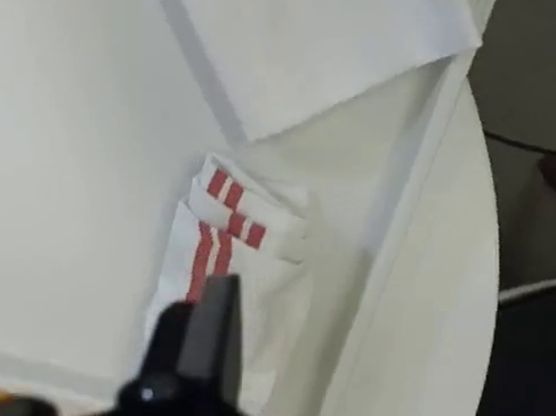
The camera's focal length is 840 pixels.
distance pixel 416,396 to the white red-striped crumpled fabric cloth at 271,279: 15.7 centimeters
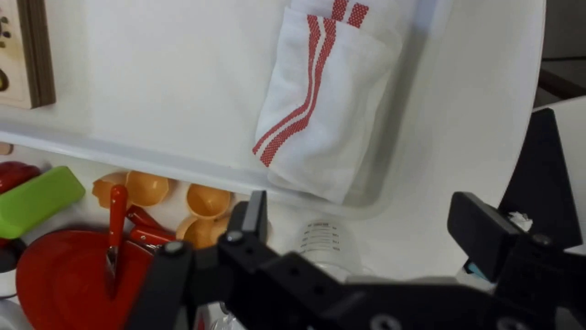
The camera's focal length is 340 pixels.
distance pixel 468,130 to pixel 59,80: 39.7 centimeters
